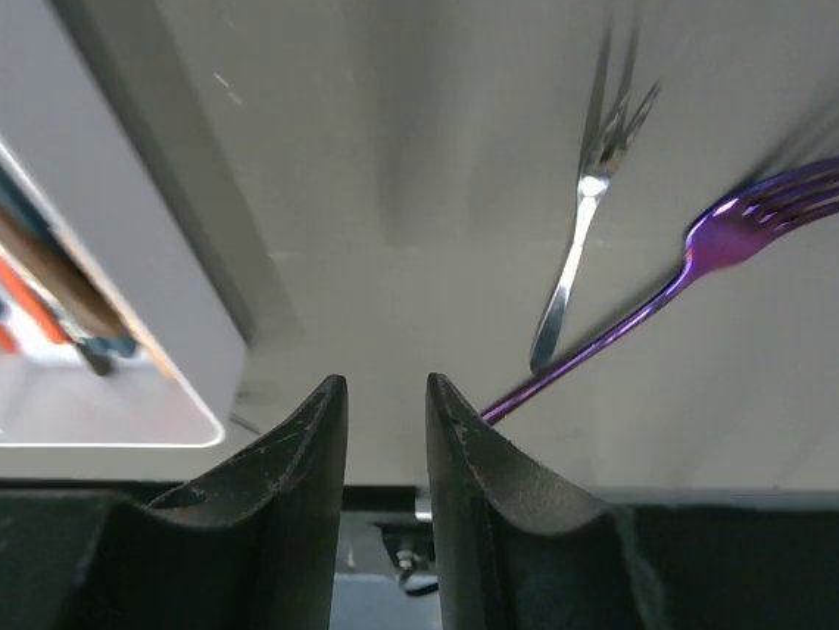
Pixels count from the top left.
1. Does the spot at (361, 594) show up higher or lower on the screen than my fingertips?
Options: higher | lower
lower
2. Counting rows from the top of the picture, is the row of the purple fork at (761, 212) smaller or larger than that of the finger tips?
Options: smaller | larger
smaller
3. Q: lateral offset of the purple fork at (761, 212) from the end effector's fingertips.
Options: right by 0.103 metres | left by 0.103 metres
right by 0.103 metres
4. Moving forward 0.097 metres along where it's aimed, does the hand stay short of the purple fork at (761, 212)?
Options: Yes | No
No
